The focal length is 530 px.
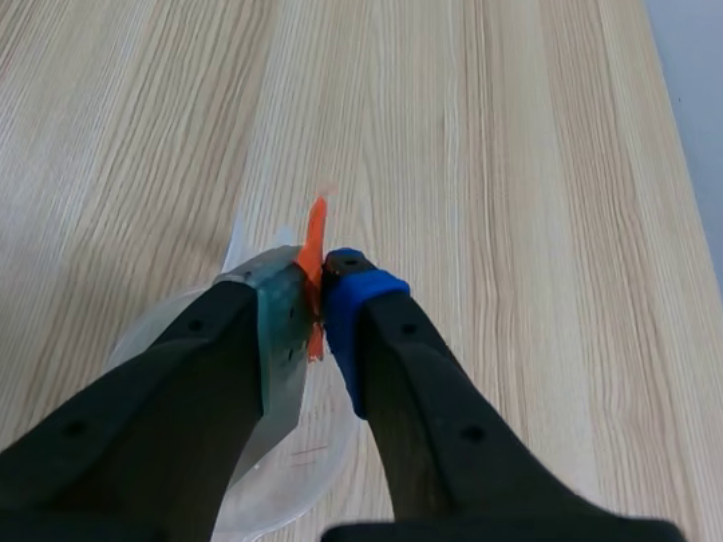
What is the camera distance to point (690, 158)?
2.244ft

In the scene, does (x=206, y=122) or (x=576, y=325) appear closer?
(x=206, y=122)

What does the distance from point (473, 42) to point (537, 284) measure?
22.8cm

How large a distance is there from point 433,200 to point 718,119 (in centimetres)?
49.2

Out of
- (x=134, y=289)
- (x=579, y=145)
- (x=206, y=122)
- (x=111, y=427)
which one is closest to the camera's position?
(x=111, y=427)

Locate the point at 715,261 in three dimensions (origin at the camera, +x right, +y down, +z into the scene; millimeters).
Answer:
(516, -14, 749)

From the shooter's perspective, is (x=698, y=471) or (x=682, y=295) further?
(x=682, y=295)

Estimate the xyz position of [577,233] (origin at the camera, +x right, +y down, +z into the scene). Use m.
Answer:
(0.169, -0.029, 0.406)

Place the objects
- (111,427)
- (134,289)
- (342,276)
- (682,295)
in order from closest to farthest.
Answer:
1. (111,427)
2. (342,276)
3. (134,289)
4. (682,295)

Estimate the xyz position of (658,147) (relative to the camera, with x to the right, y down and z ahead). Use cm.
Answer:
(27.8, -11.6, 48.0)

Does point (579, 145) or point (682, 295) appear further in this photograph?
point (579, 145)

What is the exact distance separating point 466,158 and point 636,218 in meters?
0.161

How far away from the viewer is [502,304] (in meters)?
0.358

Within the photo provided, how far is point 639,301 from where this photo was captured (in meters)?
0.400

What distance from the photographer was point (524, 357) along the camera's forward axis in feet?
1.139

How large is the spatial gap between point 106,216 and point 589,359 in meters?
0.324

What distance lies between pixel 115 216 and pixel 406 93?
0.761ft

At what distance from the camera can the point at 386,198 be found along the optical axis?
361mm

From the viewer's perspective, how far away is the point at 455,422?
0.222ft

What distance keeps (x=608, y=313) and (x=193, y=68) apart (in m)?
0.343

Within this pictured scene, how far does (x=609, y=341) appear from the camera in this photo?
37.5 centimetres

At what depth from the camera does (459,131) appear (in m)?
0.407

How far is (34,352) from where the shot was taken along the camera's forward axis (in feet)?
0.842
